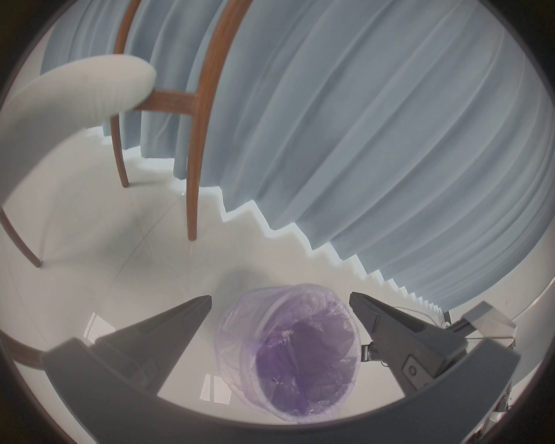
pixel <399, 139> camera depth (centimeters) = 30.6
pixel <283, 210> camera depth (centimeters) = 51.2
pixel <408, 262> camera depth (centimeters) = 62.1
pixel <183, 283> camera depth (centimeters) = 34.4
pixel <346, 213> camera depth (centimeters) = 47.8
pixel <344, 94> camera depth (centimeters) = 26.5
